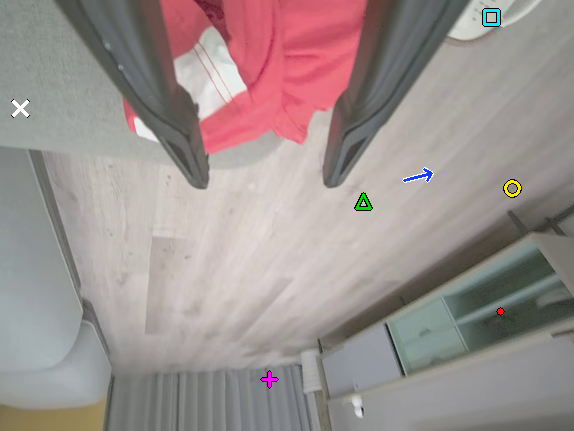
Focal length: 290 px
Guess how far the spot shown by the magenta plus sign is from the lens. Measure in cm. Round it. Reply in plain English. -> I'd estimate 347cm.
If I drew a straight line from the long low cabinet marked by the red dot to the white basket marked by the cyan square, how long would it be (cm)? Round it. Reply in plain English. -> Roughly 148cm in a straight line.
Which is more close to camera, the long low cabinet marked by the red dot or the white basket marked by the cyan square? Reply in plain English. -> The nearer one is the white basket.
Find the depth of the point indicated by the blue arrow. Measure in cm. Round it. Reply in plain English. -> It's about 108cm away.
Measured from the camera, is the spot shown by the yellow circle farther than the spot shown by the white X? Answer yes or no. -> Yes.
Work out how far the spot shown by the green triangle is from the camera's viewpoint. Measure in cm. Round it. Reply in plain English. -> 114cm from the camera.
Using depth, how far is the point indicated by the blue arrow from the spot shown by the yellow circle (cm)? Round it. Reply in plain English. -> Somewhere around 45cm.
